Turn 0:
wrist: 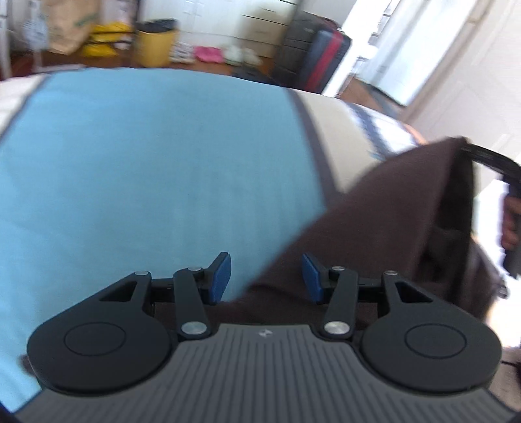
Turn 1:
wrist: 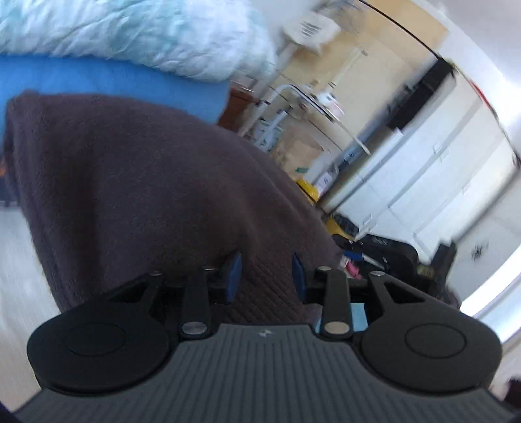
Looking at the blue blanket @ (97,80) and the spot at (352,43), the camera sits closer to the blue blanket @ (97,80).
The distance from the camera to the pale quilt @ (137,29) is 155 mm.
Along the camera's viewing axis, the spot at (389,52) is 1393 mm out.
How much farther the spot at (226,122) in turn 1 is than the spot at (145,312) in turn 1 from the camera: 986 mm.
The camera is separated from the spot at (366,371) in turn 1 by 43 mm.
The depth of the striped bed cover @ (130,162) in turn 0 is 237 mm.
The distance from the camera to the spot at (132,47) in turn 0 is 1048 mm.
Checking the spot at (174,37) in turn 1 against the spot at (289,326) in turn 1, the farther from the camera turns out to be the spot at (174,37) in turn 1.
